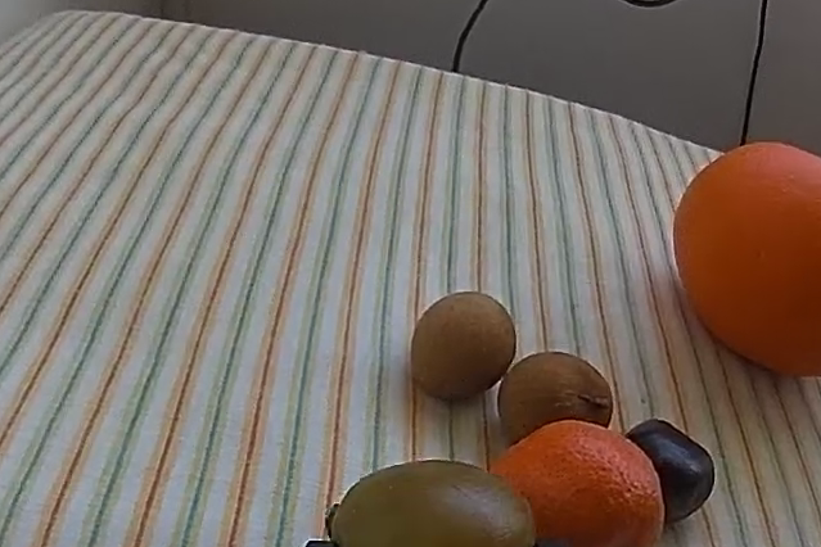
<question>If the image is read out row by row starting from the top, is the dull olive-green fruit located at (434, 537) reached before the green-brown fruit located at (463, 346)?</question>
<answer>no</answer>
<question>If the green-brown fruit located at (463, 346) is ranked as more distant from the camera than the dull olive-green fruit located at (434, 537), is that ranking correct or wrong?</question>
<answer>correct</answer>
<question>Rebuilding this photo as paper cutout layers, should the dull olive-green fruit located at (434, 537) be placed in front of the green-brown fruit located at (463, 346)?</question>
<answer>yes</answer>
